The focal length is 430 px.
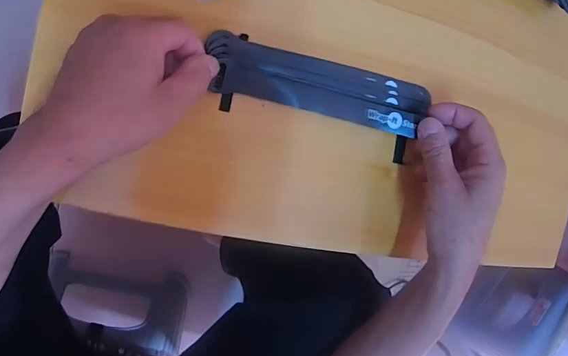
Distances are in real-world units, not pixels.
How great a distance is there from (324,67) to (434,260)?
0.18 metres

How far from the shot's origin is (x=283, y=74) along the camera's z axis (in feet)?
1.07

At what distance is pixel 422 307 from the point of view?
0.32m

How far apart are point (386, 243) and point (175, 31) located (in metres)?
0.26

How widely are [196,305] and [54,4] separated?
661mm

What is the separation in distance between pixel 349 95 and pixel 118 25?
0.19 m

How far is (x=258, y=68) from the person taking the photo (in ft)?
1.05

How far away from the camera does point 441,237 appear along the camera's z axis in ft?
1.00

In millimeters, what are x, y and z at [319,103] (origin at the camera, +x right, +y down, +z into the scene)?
(30, -58, 337)

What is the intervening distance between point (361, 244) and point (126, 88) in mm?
245

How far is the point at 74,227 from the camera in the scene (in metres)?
0.77

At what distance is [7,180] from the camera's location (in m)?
0.22

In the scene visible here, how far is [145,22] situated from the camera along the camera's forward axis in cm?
23.1

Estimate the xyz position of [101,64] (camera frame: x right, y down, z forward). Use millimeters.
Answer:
(-102, -64, 217)

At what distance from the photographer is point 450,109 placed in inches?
13.15

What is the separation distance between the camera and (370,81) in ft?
1.13

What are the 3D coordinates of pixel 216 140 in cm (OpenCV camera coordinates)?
(-5.3, -2.9, 32.8)
